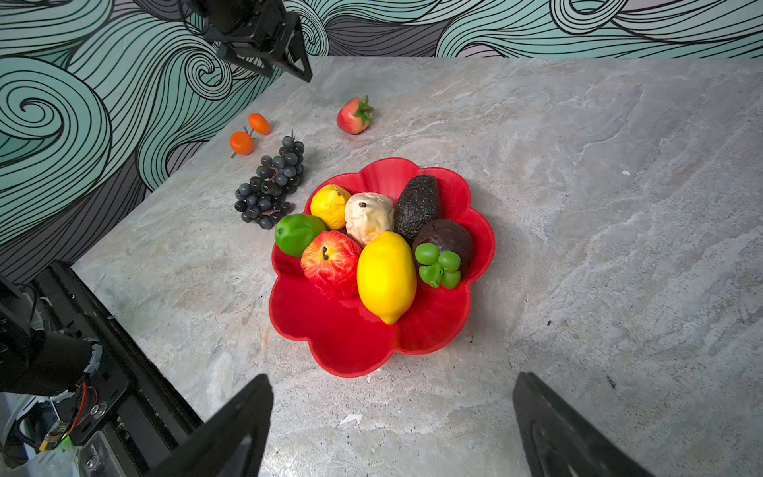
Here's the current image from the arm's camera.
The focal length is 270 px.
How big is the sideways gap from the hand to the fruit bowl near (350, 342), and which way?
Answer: 0.040m to the left
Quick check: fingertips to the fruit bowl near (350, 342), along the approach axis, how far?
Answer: approx. 0.135m
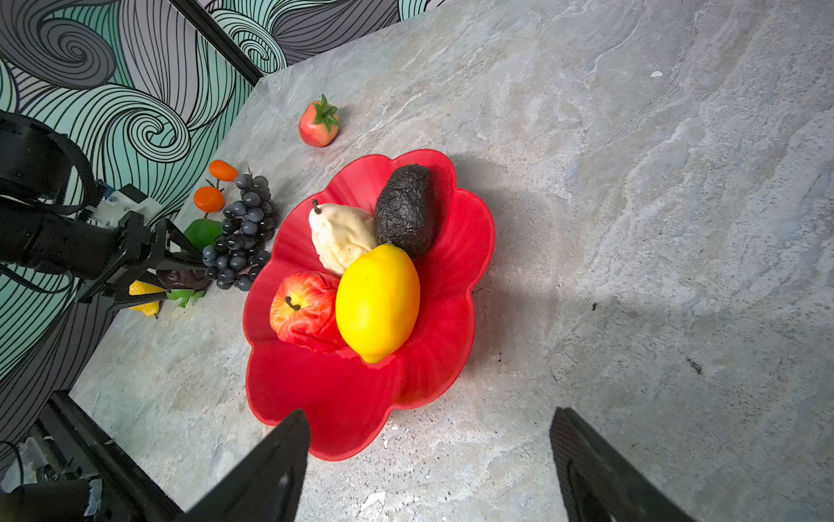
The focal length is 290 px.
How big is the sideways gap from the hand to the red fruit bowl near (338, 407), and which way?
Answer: 0.069m to the left
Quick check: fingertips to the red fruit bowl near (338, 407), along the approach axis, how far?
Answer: approx. 0.094m
